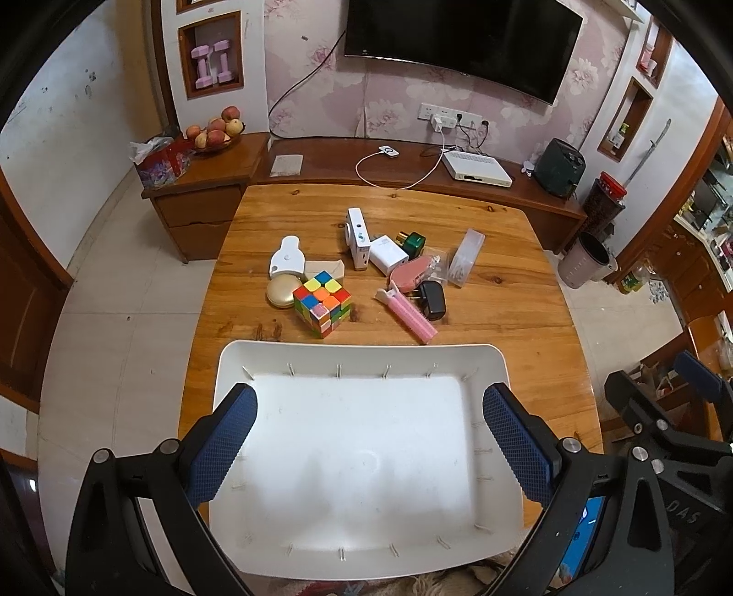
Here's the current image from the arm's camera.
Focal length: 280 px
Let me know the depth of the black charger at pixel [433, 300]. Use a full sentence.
In this image, the depth of the black charger at pixel [433, 300] is roughly 0.402 m.
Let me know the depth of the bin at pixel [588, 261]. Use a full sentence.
In this image, the depth of the bin at pixel [588, 261] is roughly 1.187 m.
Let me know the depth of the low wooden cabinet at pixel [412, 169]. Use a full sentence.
In this image, the depth of the low wooden cabinet at pixel [412, 169] is roughly 1.133 m.
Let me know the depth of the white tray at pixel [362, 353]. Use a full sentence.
In this image, the depth of the white tray at pixel [362, 353] is roughly 0.317 m.
